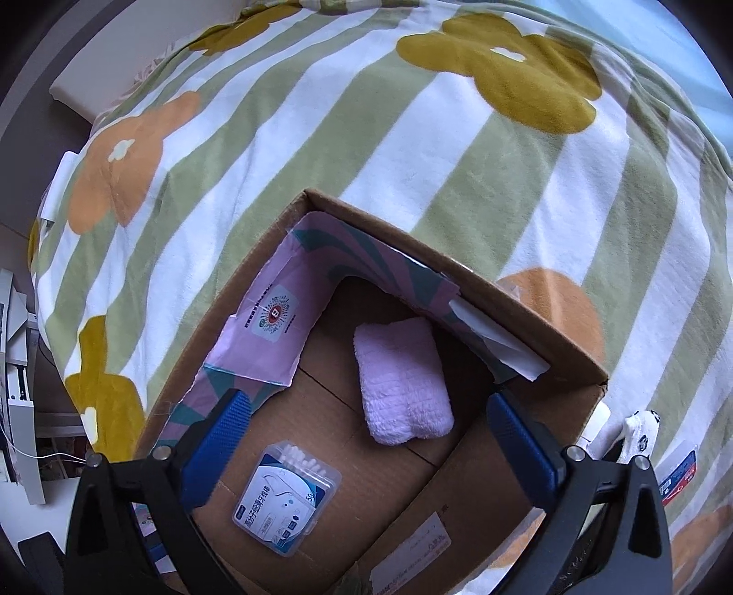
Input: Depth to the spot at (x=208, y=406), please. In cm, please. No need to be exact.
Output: 14
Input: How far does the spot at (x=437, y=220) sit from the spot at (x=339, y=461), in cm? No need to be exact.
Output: 20
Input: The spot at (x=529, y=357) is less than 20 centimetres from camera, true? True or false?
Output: True.
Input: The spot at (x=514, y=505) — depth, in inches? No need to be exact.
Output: 3
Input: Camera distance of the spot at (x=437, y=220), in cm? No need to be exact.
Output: 20
